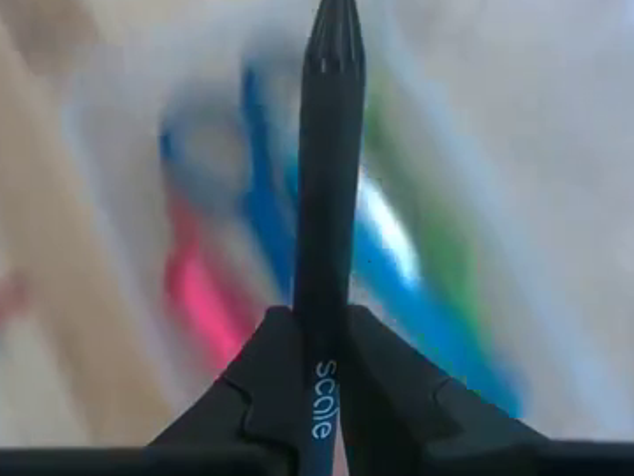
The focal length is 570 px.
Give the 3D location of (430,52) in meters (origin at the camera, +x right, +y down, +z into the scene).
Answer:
(0.047, -0.078, 0.247)

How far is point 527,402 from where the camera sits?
0.223m

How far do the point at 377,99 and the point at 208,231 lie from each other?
0.089 metres

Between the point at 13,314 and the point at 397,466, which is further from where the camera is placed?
the point at 13,314

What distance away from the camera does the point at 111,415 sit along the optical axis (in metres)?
0.219

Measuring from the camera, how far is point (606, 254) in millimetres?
234

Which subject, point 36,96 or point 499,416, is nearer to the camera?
point 499,416

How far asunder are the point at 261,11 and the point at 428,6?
0.072 metres

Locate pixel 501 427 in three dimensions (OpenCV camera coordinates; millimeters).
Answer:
(20, 21, 65)

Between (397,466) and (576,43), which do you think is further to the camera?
(576,43)

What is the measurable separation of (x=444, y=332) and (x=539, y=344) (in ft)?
0.134

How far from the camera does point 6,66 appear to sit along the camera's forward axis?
242mm

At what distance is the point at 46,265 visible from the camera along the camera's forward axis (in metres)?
0.228

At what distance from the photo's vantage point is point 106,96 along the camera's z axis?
241mm

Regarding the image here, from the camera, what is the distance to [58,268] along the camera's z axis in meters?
0.228

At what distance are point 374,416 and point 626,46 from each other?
0.773 feet

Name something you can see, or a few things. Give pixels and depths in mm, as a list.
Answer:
- black pen [326,157]: 88 mm

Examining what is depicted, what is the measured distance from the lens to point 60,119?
239 mm
